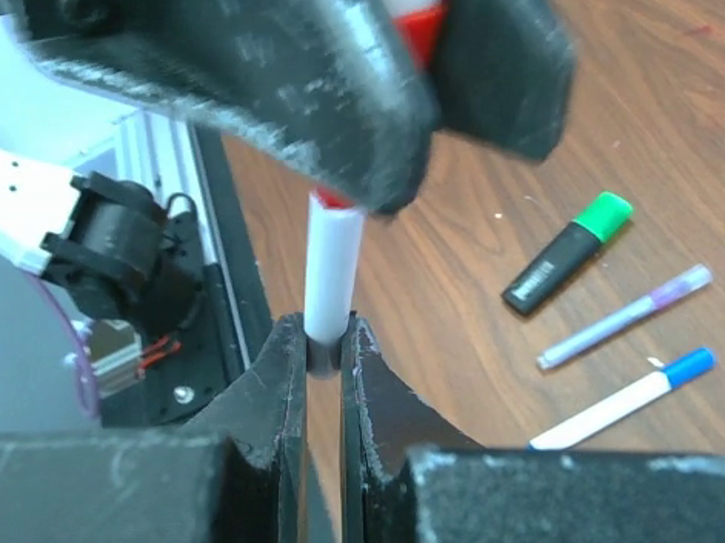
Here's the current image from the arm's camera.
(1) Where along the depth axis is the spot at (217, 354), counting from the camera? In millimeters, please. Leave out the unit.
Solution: 474
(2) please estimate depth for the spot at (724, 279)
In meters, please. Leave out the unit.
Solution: 0.390
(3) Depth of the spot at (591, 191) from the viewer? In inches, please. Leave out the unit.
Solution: 17.7
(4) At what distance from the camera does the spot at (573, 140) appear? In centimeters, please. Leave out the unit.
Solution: 47.8
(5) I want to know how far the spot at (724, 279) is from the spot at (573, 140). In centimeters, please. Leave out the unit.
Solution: 15.2
